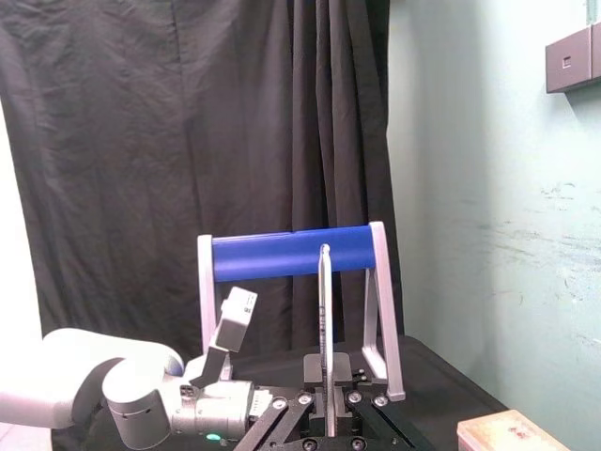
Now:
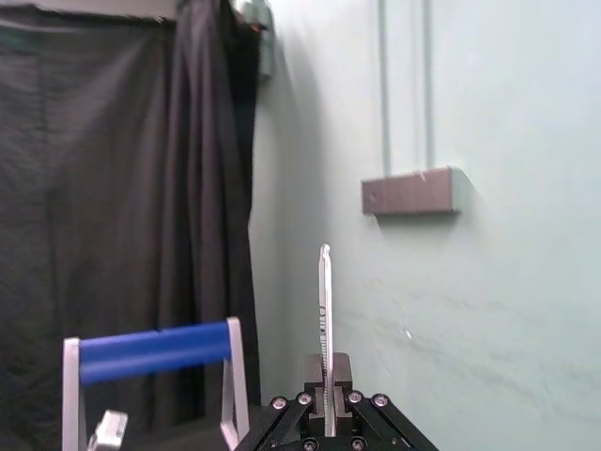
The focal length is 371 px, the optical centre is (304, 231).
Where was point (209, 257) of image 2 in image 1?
[343, 171]
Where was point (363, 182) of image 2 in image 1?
[549, 47]
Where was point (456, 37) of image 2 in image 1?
out of view
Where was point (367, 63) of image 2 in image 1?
out of view
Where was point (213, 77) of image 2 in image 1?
out of view
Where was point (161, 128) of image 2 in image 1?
[285, 41]
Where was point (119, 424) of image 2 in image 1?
[248, 301]
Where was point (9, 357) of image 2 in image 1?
[168, 278]
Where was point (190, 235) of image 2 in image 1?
[321, 154]
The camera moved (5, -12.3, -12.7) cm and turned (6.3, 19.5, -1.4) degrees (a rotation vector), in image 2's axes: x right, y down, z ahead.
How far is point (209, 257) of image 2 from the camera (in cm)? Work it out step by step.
In image 1: (343, 171)
Lens distortion: small
Without the rotation = (343, 171) rotated by (-6.3, -19.5, 1.4) degrees = (216, 211)
Parallax in y = 211 − 257 = -46 px
Pixels from centre = 211 − 231 = -20 px
Depth = (focal length × move down − pixels from centre × move ahead) / parallax = (371 × (-12.3) − (-20) × (-12.7)) / (-46) = (-4563.3 − 254) / (-46) = -4817.3 / (-46) = 104.7 cm
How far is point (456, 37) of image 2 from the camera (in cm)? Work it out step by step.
In image 1: out of view, so can't triangulate
Depth ≈ 73.5 cm
